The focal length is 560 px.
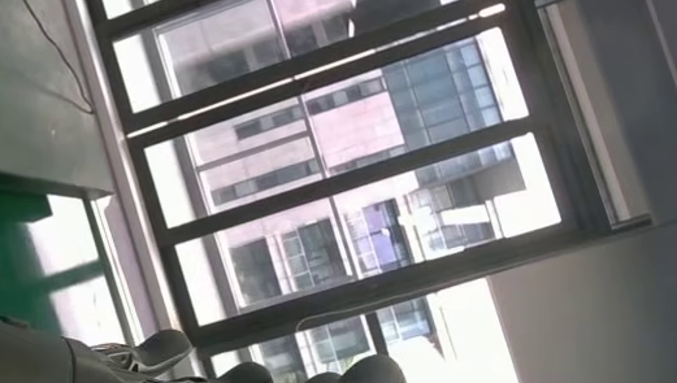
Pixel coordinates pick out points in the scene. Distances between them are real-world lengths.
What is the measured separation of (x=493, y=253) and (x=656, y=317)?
715 mm

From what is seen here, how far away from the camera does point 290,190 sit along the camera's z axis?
9.026 ft

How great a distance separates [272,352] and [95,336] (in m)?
2.247

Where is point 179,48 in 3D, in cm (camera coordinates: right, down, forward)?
(-81.1, -72.9, 281.9)

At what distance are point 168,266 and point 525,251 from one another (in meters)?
1.709

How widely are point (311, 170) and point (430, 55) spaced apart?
761 mm

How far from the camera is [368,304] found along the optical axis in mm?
2692

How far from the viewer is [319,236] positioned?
2.735m

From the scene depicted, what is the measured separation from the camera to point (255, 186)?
9.087ft

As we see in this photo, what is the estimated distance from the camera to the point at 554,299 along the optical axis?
2622 millimetres

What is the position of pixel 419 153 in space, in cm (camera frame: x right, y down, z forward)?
(35.9, -17.0, 270.0)

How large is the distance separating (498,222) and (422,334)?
0.634 metres

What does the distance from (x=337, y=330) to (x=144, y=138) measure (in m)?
1.387

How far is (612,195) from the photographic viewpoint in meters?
2.619

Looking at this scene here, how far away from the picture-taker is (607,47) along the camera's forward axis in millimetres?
2635

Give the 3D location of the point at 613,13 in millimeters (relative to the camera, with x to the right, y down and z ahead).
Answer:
(1148, -748, 2631)

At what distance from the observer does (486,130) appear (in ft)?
8.782

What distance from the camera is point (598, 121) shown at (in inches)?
103.64
